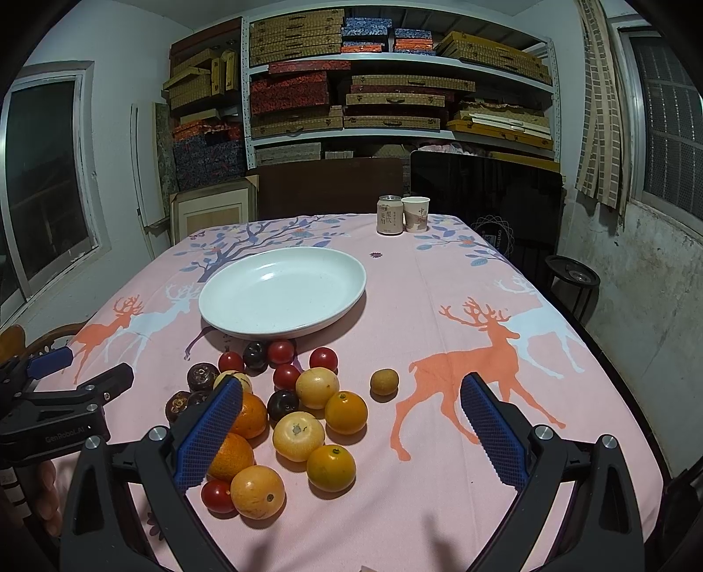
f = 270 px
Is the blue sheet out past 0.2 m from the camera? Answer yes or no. The camera can't see the blue sheet from here.
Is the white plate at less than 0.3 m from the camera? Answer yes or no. no
